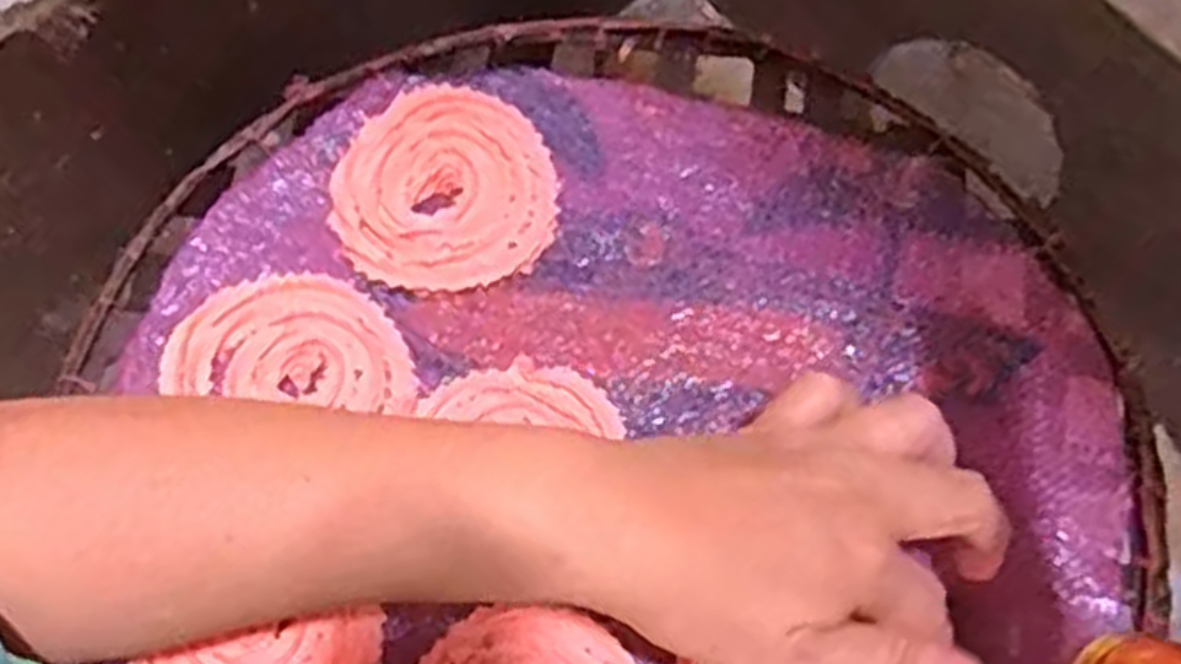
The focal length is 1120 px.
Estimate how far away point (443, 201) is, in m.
0.430
